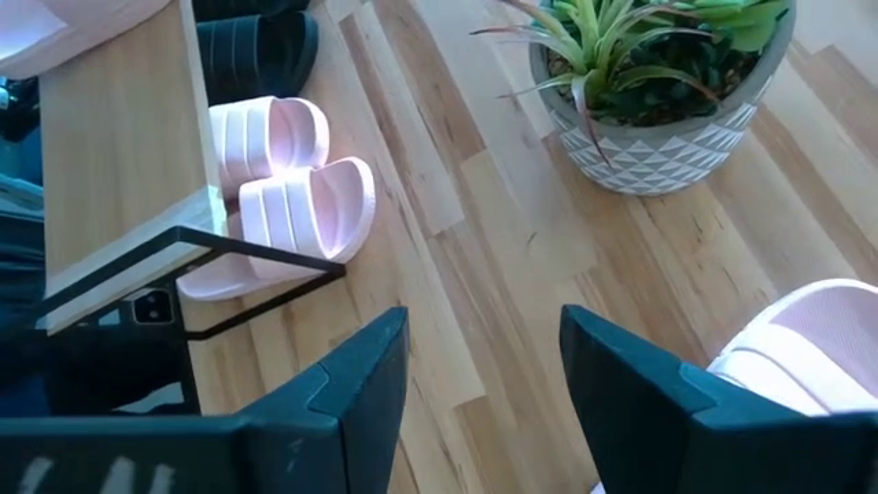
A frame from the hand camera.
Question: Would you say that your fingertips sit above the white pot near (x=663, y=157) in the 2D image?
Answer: No.

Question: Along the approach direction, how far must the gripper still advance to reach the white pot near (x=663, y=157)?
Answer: That'd be 16.3 cm.

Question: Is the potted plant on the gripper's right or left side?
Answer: The potted plant? right.

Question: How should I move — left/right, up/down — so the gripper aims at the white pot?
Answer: Translate 11.4 cm right and 1.5 cm up.

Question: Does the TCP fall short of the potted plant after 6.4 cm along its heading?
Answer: yes

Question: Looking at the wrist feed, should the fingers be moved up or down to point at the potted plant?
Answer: Shift up.

